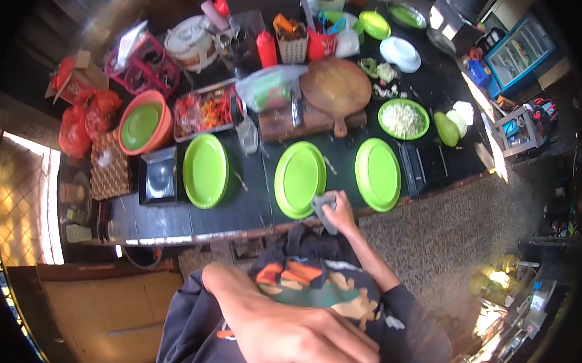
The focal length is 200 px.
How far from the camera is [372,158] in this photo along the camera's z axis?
0.604m

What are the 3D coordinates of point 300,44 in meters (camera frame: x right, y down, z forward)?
(0.038, -0.499, 0.595)

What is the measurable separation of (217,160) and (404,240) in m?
1.490

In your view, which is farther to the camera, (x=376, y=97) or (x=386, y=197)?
(x=376, y=97)

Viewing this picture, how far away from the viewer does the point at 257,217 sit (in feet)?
2.054

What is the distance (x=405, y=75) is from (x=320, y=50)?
1.321ft

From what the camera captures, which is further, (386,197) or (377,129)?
(377,129)

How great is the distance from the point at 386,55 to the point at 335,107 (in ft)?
1.424

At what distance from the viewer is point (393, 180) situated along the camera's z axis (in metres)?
0.594

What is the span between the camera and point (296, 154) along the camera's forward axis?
0.628 meters

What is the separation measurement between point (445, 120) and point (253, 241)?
1325 mm

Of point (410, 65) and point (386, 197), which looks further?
point (410, 65)

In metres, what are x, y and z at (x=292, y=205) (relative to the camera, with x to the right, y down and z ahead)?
(0.006, 0.074, 0.607)

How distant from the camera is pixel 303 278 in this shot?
32.8 cm

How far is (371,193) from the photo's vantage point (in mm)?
601

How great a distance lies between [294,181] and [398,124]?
1.413ft

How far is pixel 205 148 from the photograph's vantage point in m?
0.608

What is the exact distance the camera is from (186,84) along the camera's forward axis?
706 millimetres

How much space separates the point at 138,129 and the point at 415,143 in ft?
3.277

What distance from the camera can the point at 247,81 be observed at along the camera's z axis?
1.812 ft

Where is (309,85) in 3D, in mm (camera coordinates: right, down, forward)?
(67, -339, 642)
